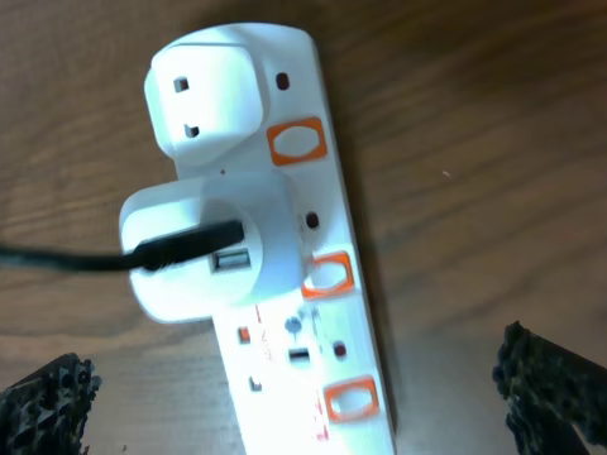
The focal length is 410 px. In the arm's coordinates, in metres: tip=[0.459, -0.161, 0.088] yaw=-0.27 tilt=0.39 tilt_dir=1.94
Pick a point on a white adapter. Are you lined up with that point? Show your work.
White adapter: pixel (234, 89)
Going straight down, the gripper lands at: (321, 292)
Offset right in the picture ~ -0.033 m
Offset up in the picture ~ 0.079 m
Picture right, in the arm's axes = (cos(yaw), sin(yaw)) = (cos(-0.27), sin(-0.27)) = (0.964, -0.267)
Picture up, in the arm's axes = (-sin(yaw), cos(yaw)) = (0.267, 0.964)
Move = offset right * picture right + offset up * picture up = -0.033 * (0.964, -0.267) + 0.079 * (0.267, 0.964) = (-0.011, 0.085) m
Goal = tip + move = (0.459, -0.161) + (-0.011, 0.085) = (0.448, -0.076) m
Distance to move = sqrt((-0.011)**2 + 0.085**2) = 0.086 m
Lined up (within 0.02 m)? 0.086 >= 0.02, so no
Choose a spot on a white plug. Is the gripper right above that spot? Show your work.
White plug: pixel (202, 92)
Going straight down, the gripper lands at: (321, 292)
Offset right in the picture ~ -0.047 m
Offset up in the picture ~ 0.078 m
Picture right, in the arm's axes = (cos(yaw), sin(yaw)) = (cos(-0.27), sin(-0.27)) = (0.964, -0.267)
Picture up, in the arm's axes = (-sin(yaw), cos(yaw)) = (0.267, 0.964)
Move = offset right * picture right + offset up * picture up = -0.047 * (0.964, -0.267) + 0.078 * (0.267, 0.964) = (-0.024, 0.088) m
Goal = tip + move = (0.459, -0.161) + (-0.024, 0.088) = (0.435, -0.073) m
Distance to move = sqrt((-0.024)**2 + 0.088**2) = 0.091 m
Lined up (within 0.02 m)? 0.091 >= 0.02, so no
